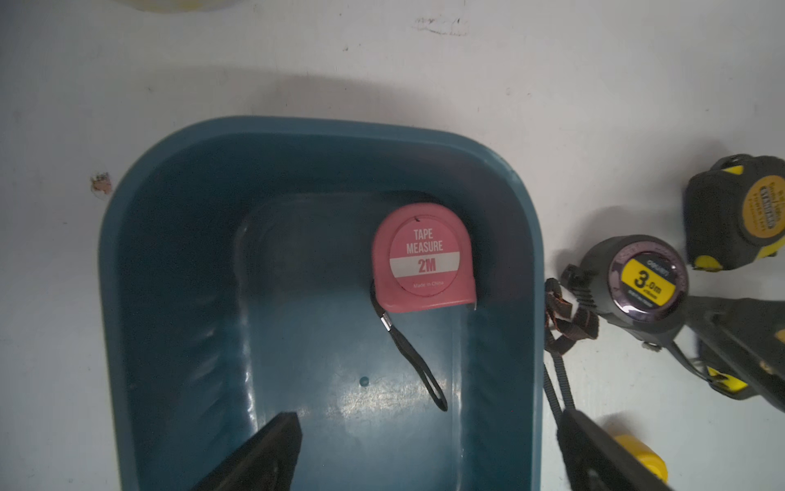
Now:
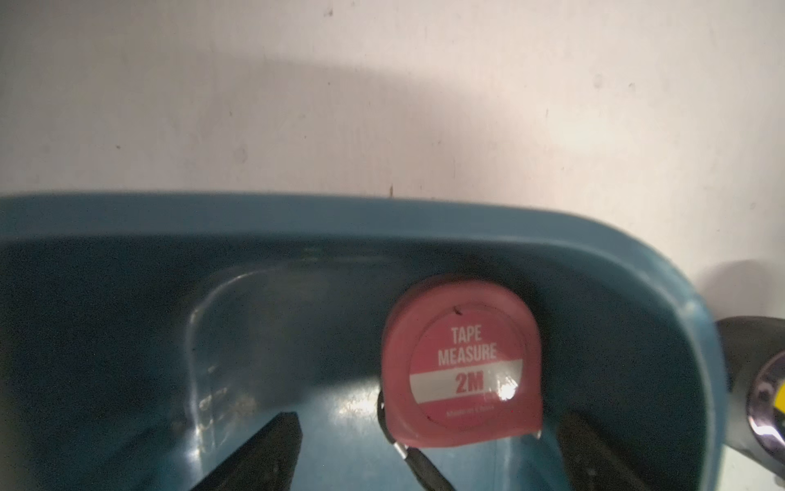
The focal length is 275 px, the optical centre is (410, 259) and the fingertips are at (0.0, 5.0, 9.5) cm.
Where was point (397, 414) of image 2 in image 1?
[382, 288]
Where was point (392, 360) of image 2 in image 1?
[378, 250]
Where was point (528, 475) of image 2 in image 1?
[473, 346]
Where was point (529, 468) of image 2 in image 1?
[474, 341]
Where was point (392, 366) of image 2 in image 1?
[378, 254]
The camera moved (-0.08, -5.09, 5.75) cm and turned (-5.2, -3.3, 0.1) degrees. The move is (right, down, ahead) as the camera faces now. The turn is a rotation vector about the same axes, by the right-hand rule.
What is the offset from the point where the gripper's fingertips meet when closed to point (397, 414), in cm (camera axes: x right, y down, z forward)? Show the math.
In image 1: (382, 288)
Lens distortion: small
With the camera's turn undone = (382, 288) rotated by (5.2, 3.3, -0.1) degrees = (398, 263)
Parallax in y = 263 - 414 = -151 px
Pixels from centre = 263 - 259 = 4 px
Depth = (focal length * move down - pixels from centre * move ahead) / parallax = (275 * (-5.09) - 4 * 5.75) / (-151) = (-1399.75 - 23) / (-151) = -1422.75 / (-151) = 9.4 cm
Right of the camera ≈ -0.5 cm
Down from the camera ≈ 5.0 cm
From the fingertips = (right, down, depth) - fingertips = (-0.5, 5.0, 9.4) - (0.0, 5.0, 9.5) = (-0.5, 0.0, -0.1) cm
Would the fingertips close on that exact spot? yes
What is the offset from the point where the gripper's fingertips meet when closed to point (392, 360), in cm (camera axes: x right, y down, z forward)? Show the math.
In image 1: (378, 250)
Lens distortion: small
With the camera's turn undone = (378, 250) rotated by (5.2, 3.3, -0.1) degrees = (394, 225)
Parallax in y = 225 - 360 = -135 px
Pixels from centre = 225 - 259 = -34 px
Depth = (focal length * move down - pixels from centre * move ahead) / parallax = (275 * (-5.09) - (-34) * 5.75) / (-135) = (-1399.75 - (-195.5)) / (-135) = -1204.25 / (-135) = 8.9 cm
Right of the camera ≈ -0.6 cm
Down from the camera ≈ 3.0 cm
From the fingertips = (right, down, depth) - fingertips = (-0.6, 3.0, 8.9) - (0.0, 5.0, 9.5) = (-0.6, -2.0, -0.6) cm
Would the fingertips close on that exact spot? no
